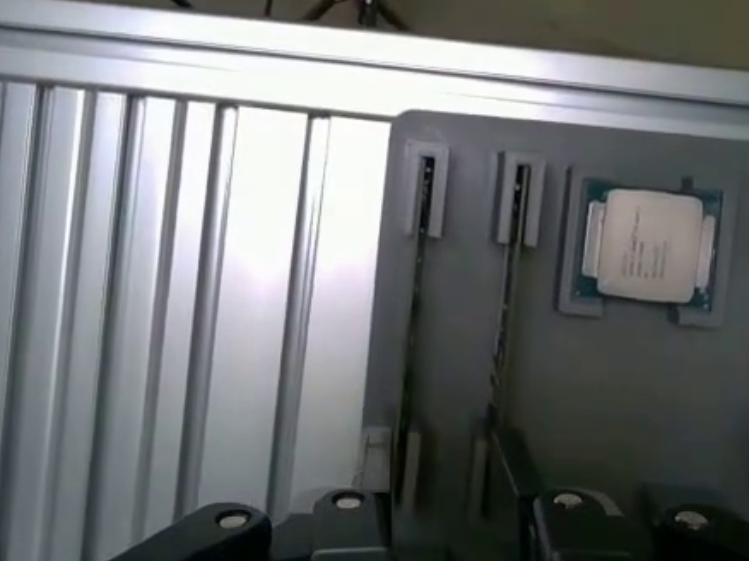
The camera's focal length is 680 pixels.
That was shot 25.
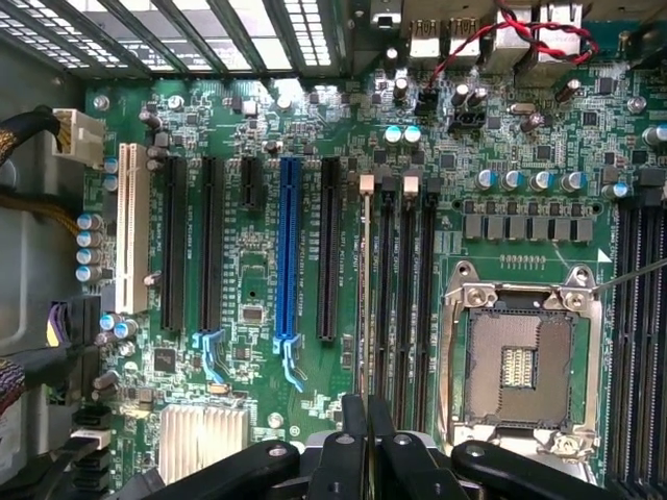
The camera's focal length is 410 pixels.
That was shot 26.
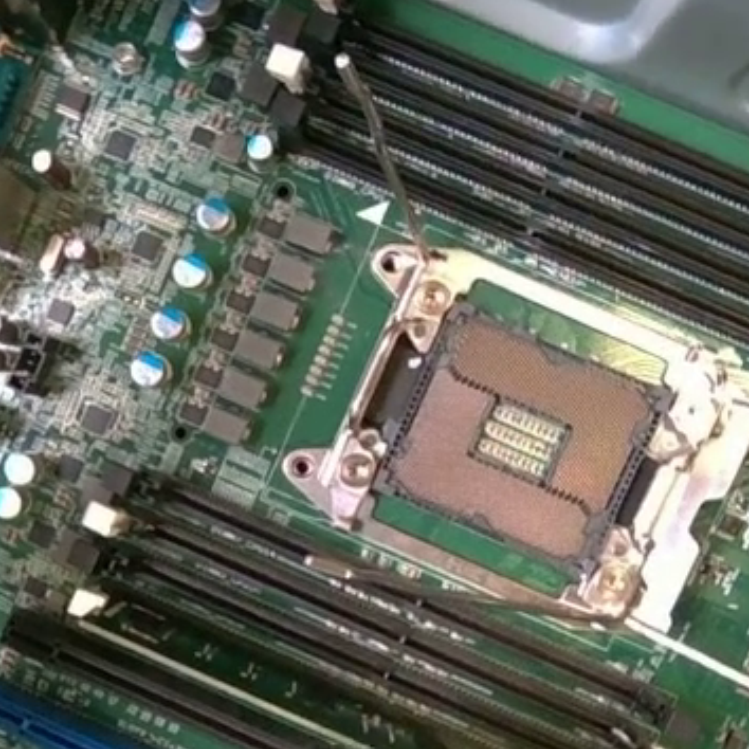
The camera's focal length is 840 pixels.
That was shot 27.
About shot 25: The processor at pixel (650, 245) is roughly 0.051m across.
